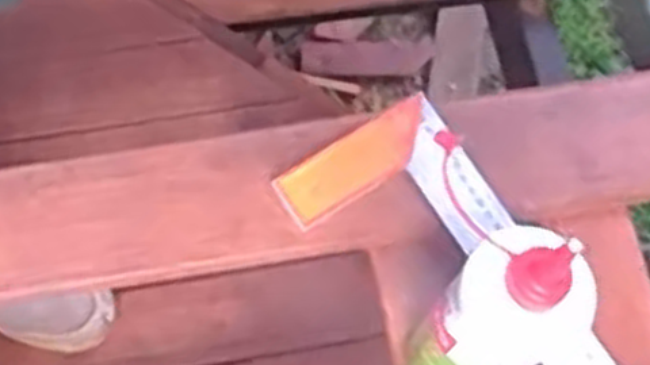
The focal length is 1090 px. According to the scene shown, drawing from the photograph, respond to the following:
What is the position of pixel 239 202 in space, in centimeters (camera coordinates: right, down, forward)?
(-5.7, 1.3, 71.2)

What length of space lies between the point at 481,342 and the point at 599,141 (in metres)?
0.22

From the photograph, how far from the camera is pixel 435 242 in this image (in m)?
0.71

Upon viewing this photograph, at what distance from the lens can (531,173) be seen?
2.402ft

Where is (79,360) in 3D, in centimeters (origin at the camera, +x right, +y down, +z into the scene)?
(-23.8, 17.3, 104.1)

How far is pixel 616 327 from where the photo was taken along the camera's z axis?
71.7 cm

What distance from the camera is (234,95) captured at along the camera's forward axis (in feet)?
3.79

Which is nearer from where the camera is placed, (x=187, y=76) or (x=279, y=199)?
(x=279, y=199)

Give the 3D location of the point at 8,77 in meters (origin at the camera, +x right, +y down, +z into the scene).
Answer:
(-0.331, -0.110, 1.119)

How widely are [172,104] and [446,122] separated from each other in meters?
0.47

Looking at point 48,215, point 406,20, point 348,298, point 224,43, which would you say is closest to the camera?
point 48,215

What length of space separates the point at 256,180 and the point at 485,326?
0.21 m

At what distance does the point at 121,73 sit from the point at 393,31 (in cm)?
89.3

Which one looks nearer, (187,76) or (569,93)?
(569,93)

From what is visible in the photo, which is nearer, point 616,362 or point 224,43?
point 616,362

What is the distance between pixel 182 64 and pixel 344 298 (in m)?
0.31

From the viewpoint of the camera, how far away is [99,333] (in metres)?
1.03

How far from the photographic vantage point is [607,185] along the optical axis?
729 mm

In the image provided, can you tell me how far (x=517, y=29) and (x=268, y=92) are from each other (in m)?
0.36

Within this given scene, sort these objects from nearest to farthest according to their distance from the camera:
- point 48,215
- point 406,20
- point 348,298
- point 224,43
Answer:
point 48,215
point 348,298
point 224,43
point 406,20

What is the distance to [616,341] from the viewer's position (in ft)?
2.35

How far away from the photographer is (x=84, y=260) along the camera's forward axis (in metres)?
0.68

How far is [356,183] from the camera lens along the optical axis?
27.78 inches
